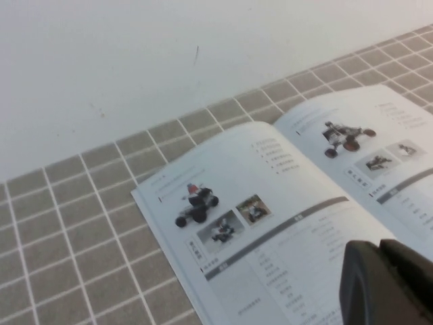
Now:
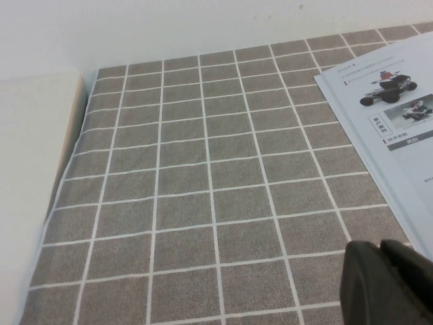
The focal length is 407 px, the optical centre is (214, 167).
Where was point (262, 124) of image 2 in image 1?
[89, 271]
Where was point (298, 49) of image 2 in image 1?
[110, 156]
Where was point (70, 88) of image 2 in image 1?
out of view
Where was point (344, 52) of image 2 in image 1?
[154, 154]
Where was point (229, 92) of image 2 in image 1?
[48, 231]
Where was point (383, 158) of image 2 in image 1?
[203, 291]
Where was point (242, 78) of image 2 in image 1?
[59, 207]
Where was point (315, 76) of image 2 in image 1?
[132, 192]
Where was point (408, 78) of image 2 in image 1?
[211, 191]
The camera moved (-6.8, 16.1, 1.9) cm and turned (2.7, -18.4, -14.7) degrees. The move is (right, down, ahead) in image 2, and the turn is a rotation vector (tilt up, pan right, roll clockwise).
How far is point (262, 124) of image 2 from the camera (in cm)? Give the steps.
Match in image 1: (89, 271)
Lens distortion: small
With the camera's turn undone = (89, 271) rotated by (-2.7, 18.4, 14.7) degrees = (198, 268)
Disparity in y = 268 - 124 = 144 px
Pixels from centre = 268 - 167 = 101 px
Depth = (focal length * move down - pixels from centre * move ahead) / disparity = (407 * 16.1 - 101 * 1.9) / 144 = (6552.7 - 191.9) / 144 = 6360.8 / 144 = 44.2 cm
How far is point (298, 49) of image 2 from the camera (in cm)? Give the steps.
Match in image 1: (110, 156)
Lens distortion: small
With the camera's turn undone = (110, 156) rotated by (-2.7, 18.4, 14.7) degrees = (245, 166)
Disparity in y = 166 - 49 = 117 px
Pixels from centre = 166 - 167 = -1 px
Depth = (focal length * move down - pixels from centre * move ahead) / disparity = (407 * 16.1 - (-1) * 1.9) / 117 = (6552.7 - (-1.9)) / 117 = 6554.6 / 117 = 56.0 cm
